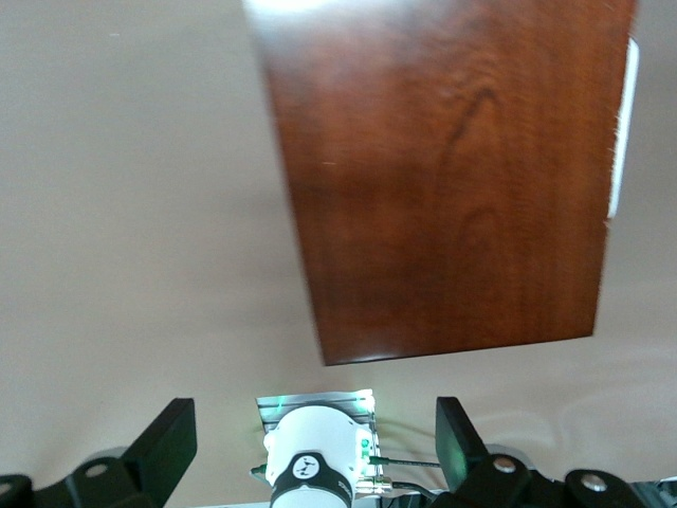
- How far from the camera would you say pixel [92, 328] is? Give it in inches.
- 25.1 inches
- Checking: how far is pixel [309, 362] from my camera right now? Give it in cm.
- 65.8 centimeters
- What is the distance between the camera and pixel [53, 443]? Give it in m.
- 0.749 meters
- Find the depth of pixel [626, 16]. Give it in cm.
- 27.1 centimeters
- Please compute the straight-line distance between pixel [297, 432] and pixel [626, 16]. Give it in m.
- 0.623 meters
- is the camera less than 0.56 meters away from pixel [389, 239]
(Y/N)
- Y
